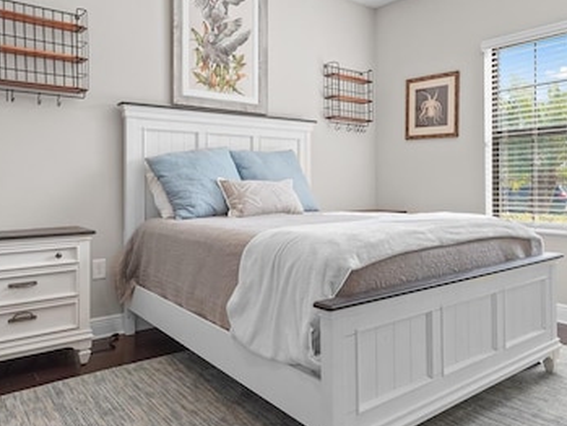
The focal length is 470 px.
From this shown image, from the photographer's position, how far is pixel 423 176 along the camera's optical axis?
4257 millimetres

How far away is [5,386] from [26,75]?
174 centimetres

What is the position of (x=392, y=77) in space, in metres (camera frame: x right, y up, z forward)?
(1.09, 1.35, 4.51)

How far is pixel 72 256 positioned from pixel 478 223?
2.17m

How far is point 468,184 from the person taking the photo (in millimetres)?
3852

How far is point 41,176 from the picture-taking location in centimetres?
298

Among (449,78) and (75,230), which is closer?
(75,230)

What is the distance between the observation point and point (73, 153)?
3.09 m

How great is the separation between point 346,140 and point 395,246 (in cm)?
293

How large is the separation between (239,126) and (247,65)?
1.69 feet

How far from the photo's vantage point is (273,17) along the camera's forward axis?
393 cm

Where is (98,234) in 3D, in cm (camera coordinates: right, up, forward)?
(-121, -13, 320)

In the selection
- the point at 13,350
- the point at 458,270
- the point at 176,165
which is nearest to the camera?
the point at 458,270

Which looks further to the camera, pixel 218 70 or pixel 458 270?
pixel 218 70

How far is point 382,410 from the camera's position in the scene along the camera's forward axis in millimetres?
1651

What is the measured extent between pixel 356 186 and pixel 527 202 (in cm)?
161

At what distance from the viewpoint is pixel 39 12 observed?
291cm

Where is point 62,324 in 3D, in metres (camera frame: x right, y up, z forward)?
(-1.21, -0.60, 2.71)

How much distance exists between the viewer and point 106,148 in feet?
10.5

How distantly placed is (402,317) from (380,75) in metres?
3.49

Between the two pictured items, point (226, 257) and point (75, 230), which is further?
point (75, 230)

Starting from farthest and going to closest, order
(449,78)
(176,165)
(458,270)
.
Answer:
(449,78) > (176,165) > (458,270)

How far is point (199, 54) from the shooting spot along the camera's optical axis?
139 inches
